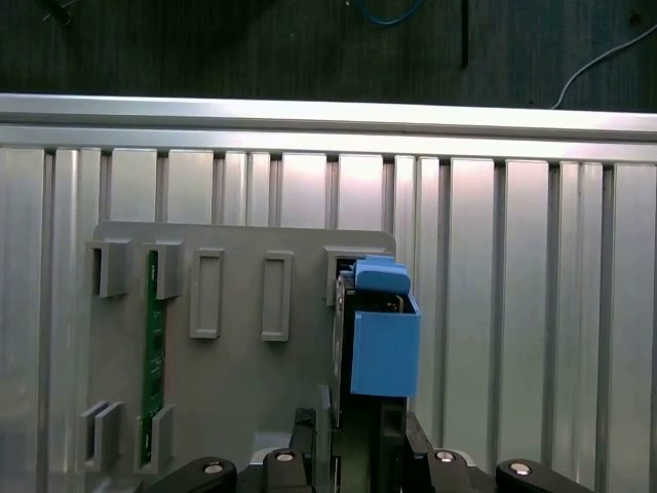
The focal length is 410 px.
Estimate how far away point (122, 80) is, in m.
1.078
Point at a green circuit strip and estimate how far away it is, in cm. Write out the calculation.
Location: (154, 353)
Endpoints: (150, 460), (157, 270)
Span in pixels = √((157 - 150)² + (460 - 270)²) = 190 px
Actual span ≈ 12.3 cm
Distance from the camera = focal length · actual span / span in pixels = 410 · 12.3 / 190 = 26.5 cm
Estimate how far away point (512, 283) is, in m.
0.289
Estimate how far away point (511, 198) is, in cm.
29.0
